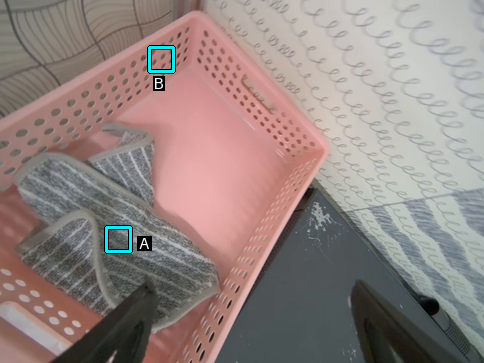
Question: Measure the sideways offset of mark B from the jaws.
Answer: Measured left/right from the fingertips, mark B sits 0.120 m left.

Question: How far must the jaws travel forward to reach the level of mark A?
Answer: The forward offset of mark A from the gripper's fingertips along the gripper's pointing direction is 0.105 m.

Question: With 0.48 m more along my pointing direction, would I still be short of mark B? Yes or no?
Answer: No.

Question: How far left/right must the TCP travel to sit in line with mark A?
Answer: The lateral shift required before the jaws line up with mark A is 0.147 m left.

